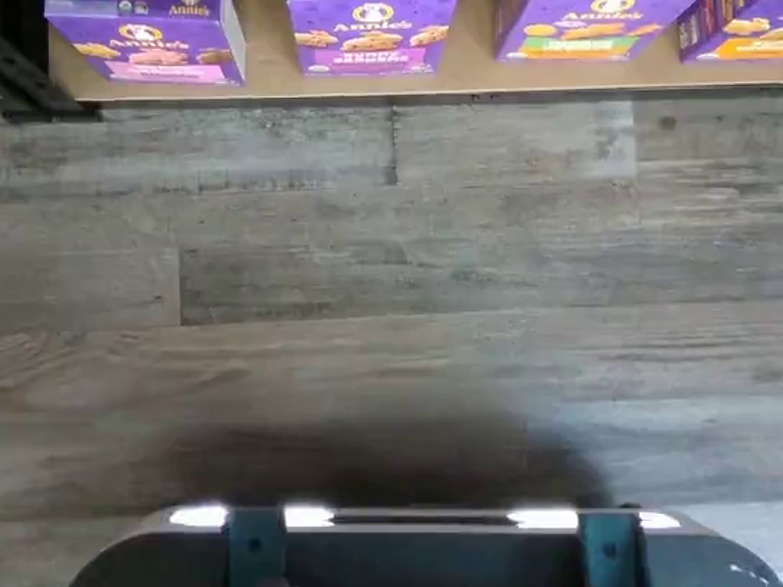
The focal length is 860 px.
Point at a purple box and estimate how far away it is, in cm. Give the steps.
Location: (370, 6)
Edge pixels: (292, 15), (455, 6)
Span in the image = √((455 − 292)² + (15 − 6)²) = 163 px
Real span ≈ 13.5 cm
Depth = focal length × real span ÷ span in the image = 860 × 13.5 ÷ 163 = 71.2 cm
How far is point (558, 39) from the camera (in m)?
0.814
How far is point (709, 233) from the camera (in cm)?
94.3
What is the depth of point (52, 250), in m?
0.940
